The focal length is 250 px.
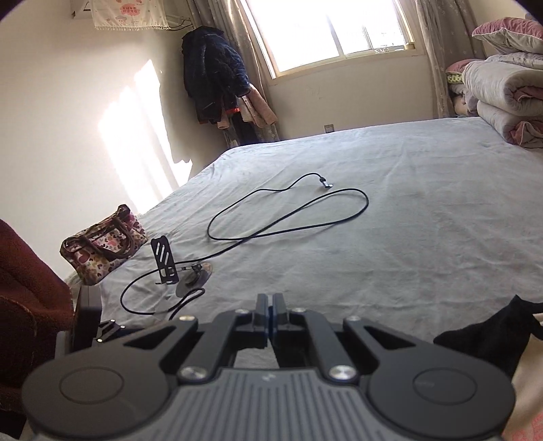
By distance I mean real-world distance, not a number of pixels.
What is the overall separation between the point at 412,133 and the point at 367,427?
1.027m

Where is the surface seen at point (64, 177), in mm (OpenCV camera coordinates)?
(-1153, -348, 1068)

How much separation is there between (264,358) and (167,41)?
2.507 meters

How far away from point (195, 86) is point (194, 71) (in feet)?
0.465

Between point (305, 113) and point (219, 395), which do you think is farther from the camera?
point (305, 113)

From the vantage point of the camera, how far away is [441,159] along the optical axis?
1.745 ft

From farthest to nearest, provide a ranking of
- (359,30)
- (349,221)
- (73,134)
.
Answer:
1. (359,30)
2. (73,134)
3. (349,221)

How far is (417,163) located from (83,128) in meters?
1.698

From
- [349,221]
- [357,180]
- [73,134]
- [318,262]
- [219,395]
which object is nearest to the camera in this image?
[219,395]

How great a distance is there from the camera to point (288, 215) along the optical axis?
0.527 metres

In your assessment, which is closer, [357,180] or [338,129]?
[357,180]

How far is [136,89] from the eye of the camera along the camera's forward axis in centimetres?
146.4

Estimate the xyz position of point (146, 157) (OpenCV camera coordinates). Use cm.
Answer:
(-86.4, -58.2, 160.6)

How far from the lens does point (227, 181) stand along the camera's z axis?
0.951 metres

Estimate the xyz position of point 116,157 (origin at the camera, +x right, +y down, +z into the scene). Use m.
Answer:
(-0.985, -0.530, 1.384)

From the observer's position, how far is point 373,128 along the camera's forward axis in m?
1.039

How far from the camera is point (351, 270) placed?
325mm

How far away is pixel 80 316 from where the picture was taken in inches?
8.52

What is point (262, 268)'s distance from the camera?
39.5 cm

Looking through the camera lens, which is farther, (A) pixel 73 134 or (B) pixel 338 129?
(B) pixel 338 129

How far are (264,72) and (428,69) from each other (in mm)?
1447

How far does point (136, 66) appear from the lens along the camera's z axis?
142.5 cm

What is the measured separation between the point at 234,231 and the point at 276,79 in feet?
6.648
